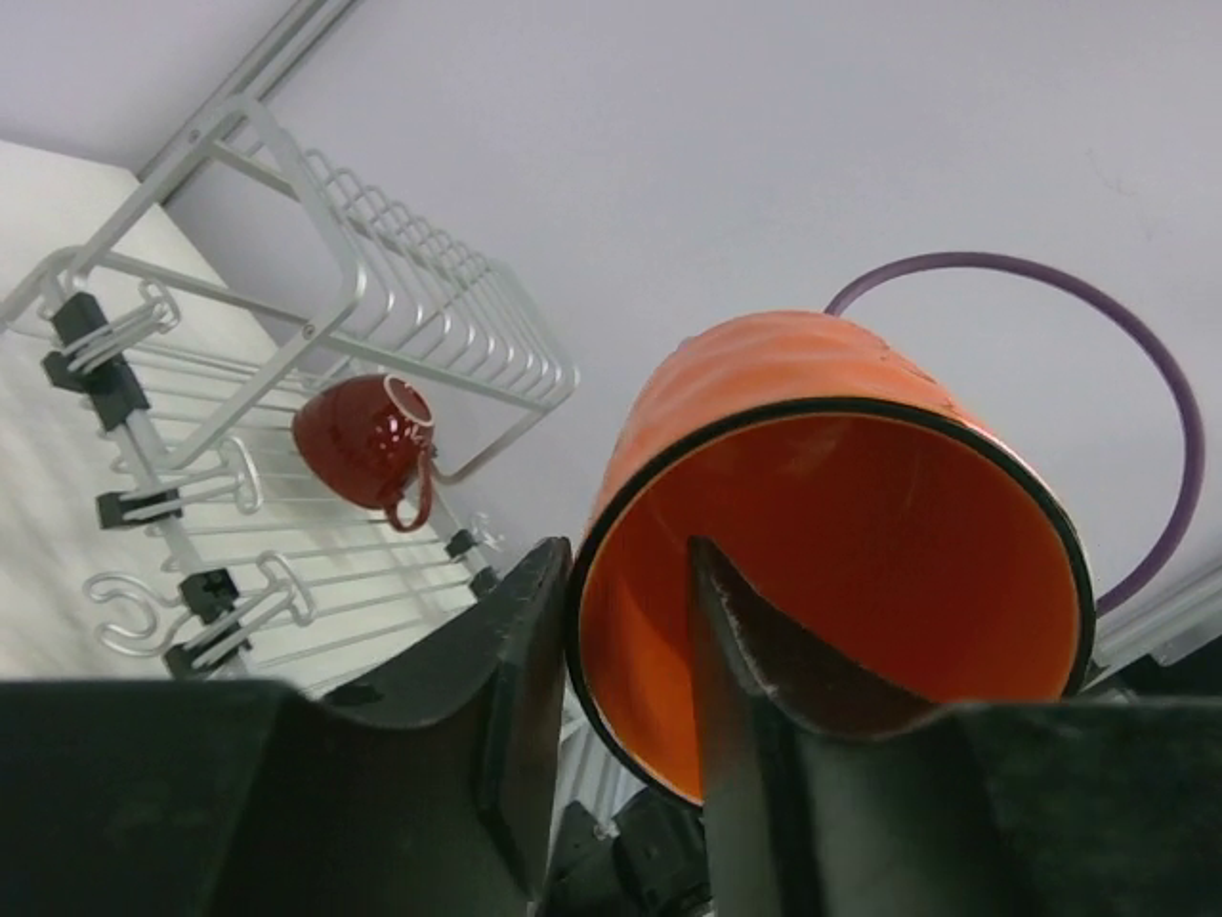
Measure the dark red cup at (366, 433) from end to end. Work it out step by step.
Real span ≈ 12.0 cm
Edge pixels: (325, 392), (431, 498)
Span in the image = sqrt((431 - 325)^2 + (498 - 392)^2) = 150 px
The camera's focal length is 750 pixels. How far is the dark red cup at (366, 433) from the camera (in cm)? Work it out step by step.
Distance = focal length * real span / span in the image = 750 * 12.0 / 150 = 60.0 cm
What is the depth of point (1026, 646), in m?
0.139
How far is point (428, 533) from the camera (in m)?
0.771
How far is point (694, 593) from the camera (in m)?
0.122
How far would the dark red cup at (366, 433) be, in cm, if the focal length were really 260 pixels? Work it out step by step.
Distance = focal length * real span / span in the image = 260 * 12.0 / 150 = 20.8 cm
